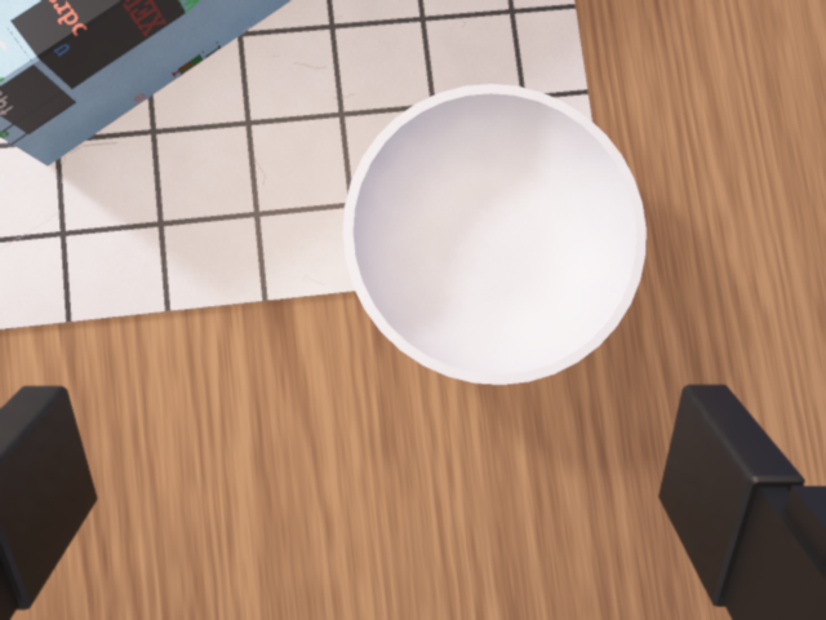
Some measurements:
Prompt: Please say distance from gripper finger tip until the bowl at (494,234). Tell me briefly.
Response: The bowl at (494,234) sits 4.7 inches from the gripper's fingertips.

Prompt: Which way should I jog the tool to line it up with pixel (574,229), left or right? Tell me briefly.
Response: The side of the gripper that pixel (574,229) is on is the right.

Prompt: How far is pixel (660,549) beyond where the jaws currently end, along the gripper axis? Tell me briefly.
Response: Pixel (660,549) lies ahead of the gripper tips, along the gripper axis, by 2.6 inches.

